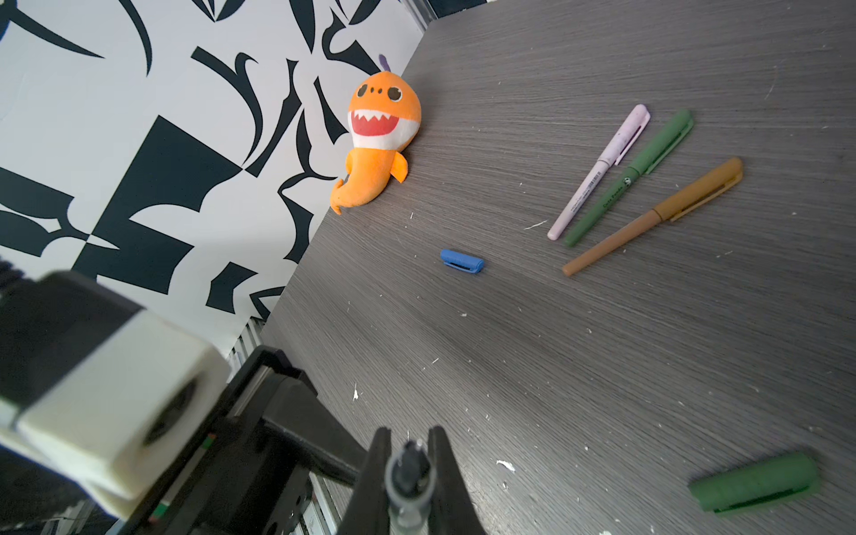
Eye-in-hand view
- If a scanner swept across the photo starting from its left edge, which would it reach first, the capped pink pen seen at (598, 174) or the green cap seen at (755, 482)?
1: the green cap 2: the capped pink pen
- 2
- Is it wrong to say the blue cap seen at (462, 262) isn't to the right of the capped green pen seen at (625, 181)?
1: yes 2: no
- 2
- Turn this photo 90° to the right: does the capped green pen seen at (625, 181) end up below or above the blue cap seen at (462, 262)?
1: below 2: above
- 1
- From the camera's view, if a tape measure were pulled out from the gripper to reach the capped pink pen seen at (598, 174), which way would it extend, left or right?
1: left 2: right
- 2
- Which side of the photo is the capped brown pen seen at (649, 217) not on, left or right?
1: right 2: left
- 2
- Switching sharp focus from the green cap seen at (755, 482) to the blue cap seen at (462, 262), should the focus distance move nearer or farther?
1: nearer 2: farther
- 2
